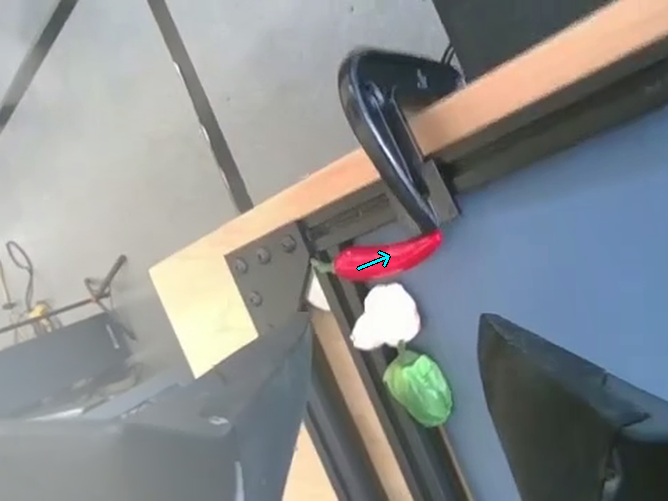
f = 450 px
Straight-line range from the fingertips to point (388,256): 8.8cm.
